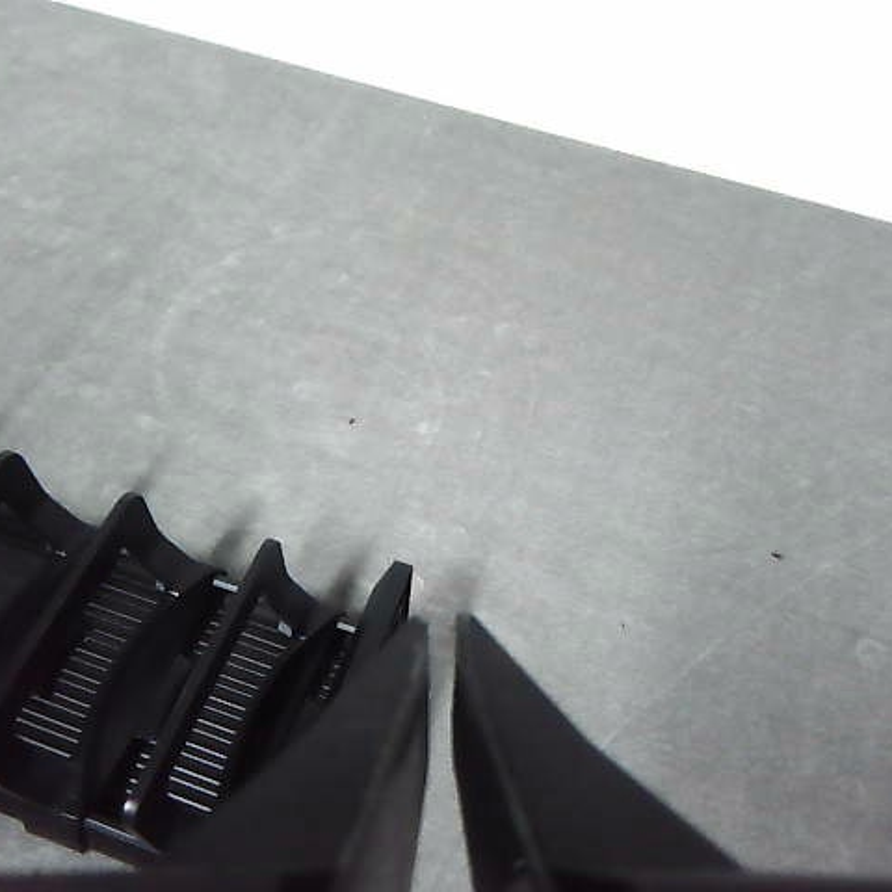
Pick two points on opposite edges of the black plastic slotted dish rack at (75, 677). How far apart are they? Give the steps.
Real span ≈ 12.1 cm
Edge pixels: (23, 820), (119, 500)
Span in pixels = √((119 − 23)² + (820 − 500)²) = 334 px
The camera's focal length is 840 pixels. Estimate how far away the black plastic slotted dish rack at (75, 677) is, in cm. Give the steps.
Distance = focal length × real span ÷ span in pixels = 840 × 12.1 ÷ 334 = 30.4 cm
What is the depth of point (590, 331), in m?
0.496
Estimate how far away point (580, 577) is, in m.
0.401
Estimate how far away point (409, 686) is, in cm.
9.7
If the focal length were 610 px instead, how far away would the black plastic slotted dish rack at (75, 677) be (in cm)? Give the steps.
Distance = focal length × real span ÷ span in pixels = 610 × 12.1 ÷ 334 = 22.1 cm
